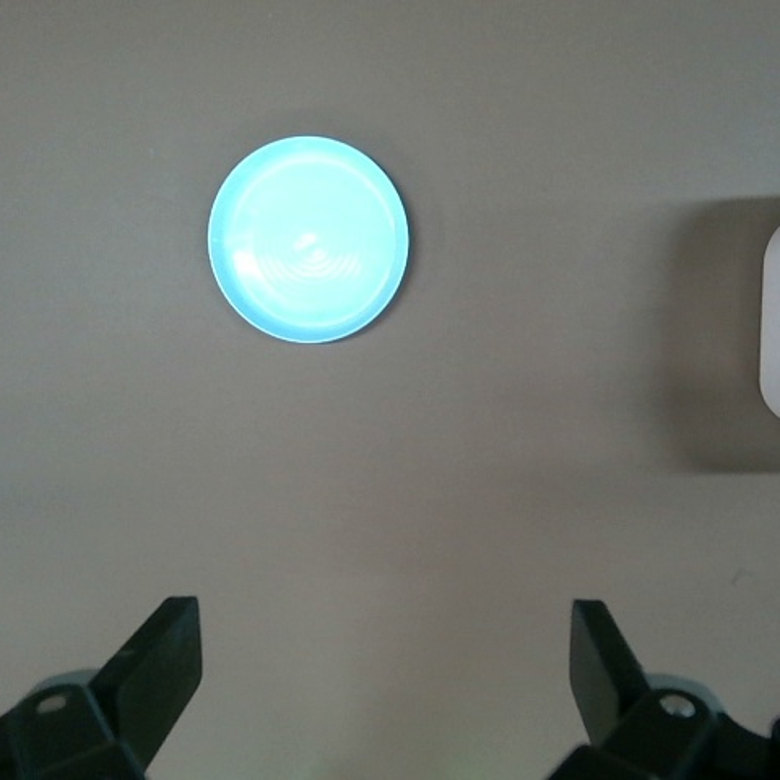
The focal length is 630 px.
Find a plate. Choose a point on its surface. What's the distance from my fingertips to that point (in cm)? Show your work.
Where the fingertips would meet: at (384, 635), depth: about 16.4 cm
Plate: at (309, 226), depth: about 58.6 cm
Forward = object depth - fingertip depth = 58.6 - 16.4 = 42.2 cm
Right of the fingertips: about -9.7 cm
Down from the fingertips: about -22.1 cm
Distance = sqrt(forward^2 + right^2 + down^2) = sqrt(42.2^2 + (-9.7)^2 + (-22.1)^2) = 48.6 cm
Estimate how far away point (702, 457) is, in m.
0.61
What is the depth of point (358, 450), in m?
0.62
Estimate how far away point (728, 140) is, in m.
0.57
